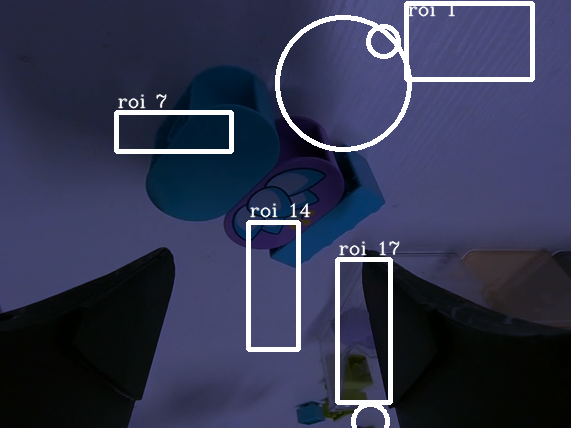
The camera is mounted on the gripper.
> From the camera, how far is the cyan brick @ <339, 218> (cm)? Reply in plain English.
17.2 centimeters.
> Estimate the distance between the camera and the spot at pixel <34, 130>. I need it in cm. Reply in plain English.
It's about 15.2 centimeters away.
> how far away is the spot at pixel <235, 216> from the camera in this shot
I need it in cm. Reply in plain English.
16.3 centimeters.
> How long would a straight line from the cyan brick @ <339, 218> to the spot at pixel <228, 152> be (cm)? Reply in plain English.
~6.7 centimeters
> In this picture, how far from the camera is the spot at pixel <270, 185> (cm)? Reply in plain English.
15.1 centimeters, roughly.
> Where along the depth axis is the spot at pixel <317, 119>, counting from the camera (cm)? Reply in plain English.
About 16.7 centimeters from the camera.
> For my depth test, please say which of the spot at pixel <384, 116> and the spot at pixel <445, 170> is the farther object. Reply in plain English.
The spot at pixel <445, 170> is farther.
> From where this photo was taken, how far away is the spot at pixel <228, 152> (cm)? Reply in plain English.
I'd estimate 13.3 centimeters.
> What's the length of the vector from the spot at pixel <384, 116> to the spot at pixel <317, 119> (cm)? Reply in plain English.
Best guess: 3.3 centimeters.
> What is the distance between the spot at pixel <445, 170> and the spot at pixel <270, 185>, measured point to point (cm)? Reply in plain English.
Best guess: 11.3 centimeters.
